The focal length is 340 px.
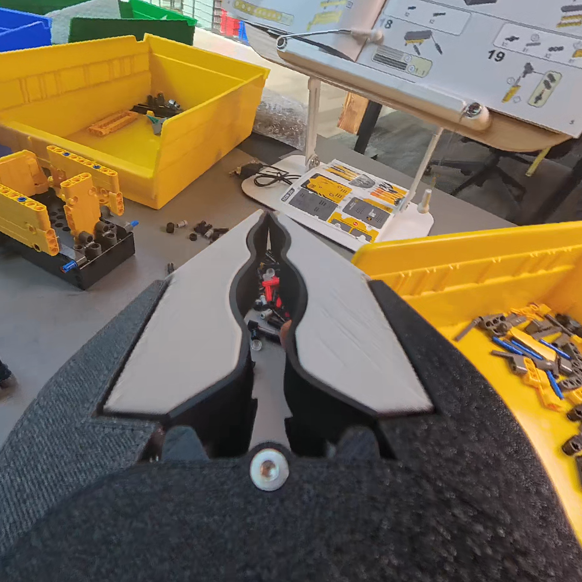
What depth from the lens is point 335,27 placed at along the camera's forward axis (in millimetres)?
284

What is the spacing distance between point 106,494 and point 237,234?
0.260 feet

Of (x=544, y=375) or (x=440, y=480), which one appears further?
(x=544, y=375)

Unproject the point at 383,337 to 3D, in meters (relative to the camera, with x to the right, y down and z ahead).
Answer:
(0.021, 0.010, 0.082)

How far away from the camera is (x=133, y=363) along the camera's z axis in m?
0.07

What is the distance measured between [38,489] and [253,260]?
0.223ft

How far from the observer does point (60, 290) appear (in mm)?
261

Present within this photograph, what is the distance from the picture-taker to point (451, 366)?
0.08 meters

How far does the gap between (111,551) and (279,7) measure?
0.41 meters

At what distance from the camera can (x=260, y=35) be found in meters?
0.34

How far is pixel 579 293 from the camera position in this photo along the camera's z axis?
35.6 cm

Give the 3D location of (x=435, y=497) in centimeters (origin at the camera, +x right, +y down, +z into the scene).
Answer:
(2.0, 2.8, 5.4)

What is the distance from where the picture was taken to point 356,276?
0.326 feet

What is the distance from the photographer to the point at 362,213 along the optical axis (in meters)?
0.41

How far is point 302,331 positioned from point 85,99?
507 mm
